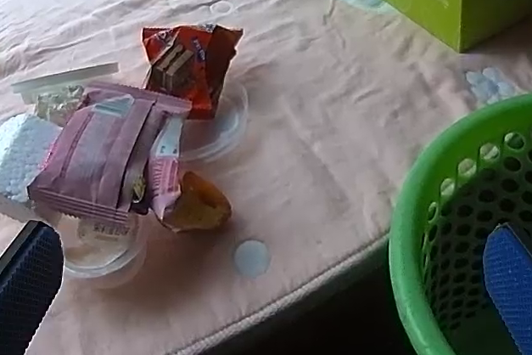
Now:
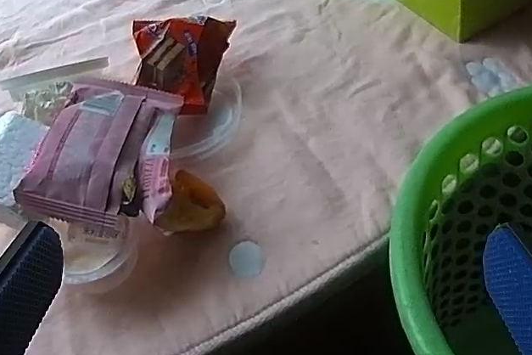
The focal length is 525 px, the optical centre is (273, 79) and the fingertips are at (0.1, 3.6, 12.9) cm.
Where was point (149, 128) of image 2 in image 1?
[159, 131]
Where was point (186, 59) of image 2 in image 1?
[194, 65]
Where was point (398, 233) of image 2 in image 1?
[398, 233]
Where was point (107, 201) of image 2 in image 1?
[118, 199]
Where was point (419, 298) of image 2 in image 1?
[419, 298]
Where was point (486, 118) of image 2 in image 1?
[484, 124]
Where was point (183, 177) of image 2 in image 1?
[191, 178]
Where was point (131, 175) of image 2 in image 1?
[141, 175]
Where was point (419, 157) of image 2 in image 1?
[419, 160]
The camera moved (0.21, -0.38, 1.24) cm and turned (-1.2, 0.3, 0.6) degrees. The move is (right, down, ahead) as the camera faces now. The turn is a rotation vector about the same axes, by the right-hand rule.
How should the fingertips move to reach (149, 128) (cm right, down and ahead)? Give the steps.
Same point in image 1: (159, 131)
Lens distortion: small
Corrected for the turn = (159, 131) rotated by (1.2, -0.3, -0.6) degrees = (157, 121)
Parallax in x = 157 - 149 = 8 px, too small to triangulate
Depth ~ 31.9 cm
Right of the camera ~ -7.7 cm
Down from the camera ~ 3.1 cm
Offset = (right, down, depth) - fingertips = (-7.7, 3.1, 31.9) - (0.1, 3.6, 12.9) = (-7.8, -0.5, 19.0) cm
Is that point where the fingertips would close? no
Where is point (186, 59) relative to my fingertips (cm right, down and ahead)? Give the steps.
Same point in image 1: (194, 65)
Lens distortion: small
Corrected for the turn = (194, 65) rotated by (1.2, -0.3, -0.6) degrees = (191, 55)
Parallax in x = 191 - 186 = 5 px, too small to triangulate
Depth ~ 38.5 cm
Right of the camera = (x - centre x) * depth / focal length = (186 - 273) * 38.5 / 525 = -6.4 cm
Down from the camera = (y - centre y) * depth / focal length = (59 - 79) * 38.5 / 525 = -1.5 cm
Offset = (right, down, depth) - fingertips = (-6.4, -1.5, 38.5) - (0.1, 3.6, 12.9) = (-6.5, -5.1, 25.6) cm
Is that point where the fingertips would close? no
